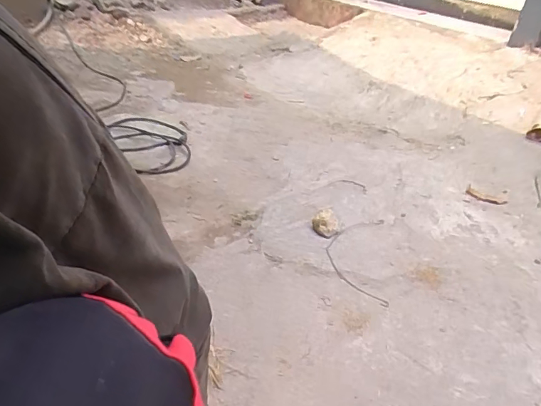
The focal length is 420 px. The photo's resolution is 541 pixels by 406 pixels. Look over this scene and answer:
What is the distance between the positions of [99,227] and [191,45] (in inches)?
94.09

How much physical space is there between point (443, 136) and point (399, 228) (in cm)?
74.3

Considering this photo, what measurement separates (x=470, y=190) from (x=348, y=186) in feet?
1.342

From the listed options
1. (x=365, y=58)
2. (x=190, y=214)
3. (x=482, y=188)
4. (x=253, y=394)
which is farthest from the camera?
(x=365, y=58)

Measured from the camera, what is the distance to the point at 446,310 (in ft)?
2.745

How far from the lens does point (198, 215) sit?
1.062 meters

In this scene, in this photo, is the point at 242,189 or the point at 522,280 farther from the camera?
the point at 242,189

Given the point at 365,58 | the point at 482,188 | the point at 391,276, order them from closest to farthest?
the point at 391,276 < the point at 482,188 < the point at 365,58

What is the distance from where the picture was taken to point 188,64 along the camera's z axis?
7.054 feet

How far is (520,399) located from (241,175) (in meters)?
0.869

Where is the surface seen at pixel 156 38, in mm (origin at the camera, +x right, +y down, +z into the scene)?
(-628, -911, 2341)

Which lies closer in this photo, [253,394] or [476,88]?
[253,394]

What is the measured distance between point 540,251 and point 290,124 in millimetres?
911

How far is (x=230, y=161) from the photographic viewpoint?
4.421 feet

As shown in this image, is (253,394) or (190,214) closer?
(253,394)

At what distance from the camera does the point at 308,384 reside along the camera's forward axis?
66.7 cm

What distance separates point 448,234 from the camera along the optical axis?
3.569ft

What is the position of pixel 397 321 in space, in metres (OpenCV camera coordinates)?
(0.241, 0.224, 0.802)

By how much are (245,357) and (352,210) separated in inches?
21.04

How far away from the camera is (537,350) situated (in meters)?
0.776

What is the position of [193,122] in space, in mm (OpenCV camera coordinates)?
(-280, -296, 1550)

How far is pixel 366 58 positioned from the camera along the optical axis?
2302 mm

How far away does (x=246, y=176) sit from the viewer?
1272 mm
